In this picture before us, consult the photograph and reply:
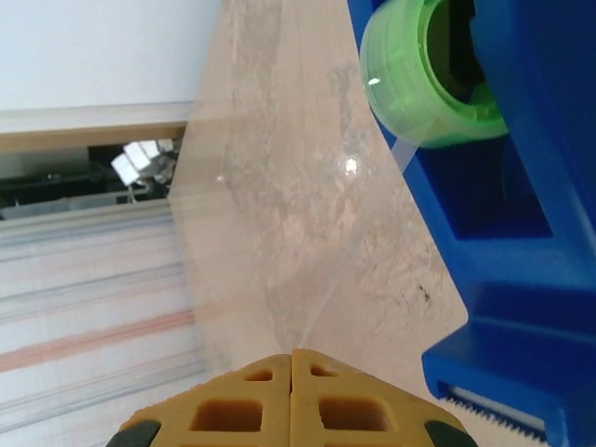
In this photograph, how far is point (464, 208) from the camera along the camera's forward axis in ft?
0.399

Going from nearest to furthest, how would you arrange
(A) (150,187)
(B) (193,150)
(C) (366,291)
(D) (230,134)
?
(C) (366,291) → (D) (230,134) → (B) (193,150) → (A) (150,187)

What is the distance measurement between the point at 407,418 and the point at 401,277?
0.176 metres

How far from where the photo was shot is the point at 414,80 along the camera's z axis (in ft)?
0.306

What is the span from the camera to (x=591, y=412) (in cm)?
8.6

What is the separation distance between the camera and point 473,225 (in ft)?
0.400

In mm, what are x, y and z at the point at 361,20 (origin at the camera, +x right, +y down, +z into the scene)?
(18, -58, 121)

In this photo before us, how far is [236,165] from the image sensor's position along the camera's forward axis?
469 millimetres

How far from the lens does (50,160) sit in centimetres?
344.7

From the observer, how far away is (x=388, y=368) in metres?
0.262

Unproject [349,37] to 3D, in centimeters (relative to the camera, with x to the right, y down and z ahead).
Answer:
(3.0, -10.6, 24.2)

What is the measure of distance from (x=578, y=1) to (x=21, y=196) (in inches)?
162.14

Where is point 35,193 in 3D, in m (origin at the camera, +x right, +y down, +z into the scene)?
(-2.202, -0.255, 3.508)

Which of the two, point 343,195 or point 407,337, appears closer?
point 407,337

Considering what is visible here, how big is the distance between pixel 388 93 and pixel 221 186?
1.497 feet

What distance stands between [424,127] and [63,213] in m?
0.925

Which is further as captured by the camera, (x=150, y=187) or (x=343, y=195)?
(x=150, y=187)

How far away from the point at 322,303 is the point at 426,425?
26.9cm

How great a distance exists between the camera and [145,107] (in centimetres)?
69.1

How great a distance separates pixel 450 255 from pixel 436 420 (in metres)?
0.071

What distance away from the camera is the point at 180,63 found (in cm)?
59.7

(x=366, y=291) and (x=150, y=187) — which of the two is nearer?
(x=366, y=291)

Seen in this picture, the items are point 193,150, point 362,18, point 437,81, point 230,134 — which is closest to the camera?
point 437,81
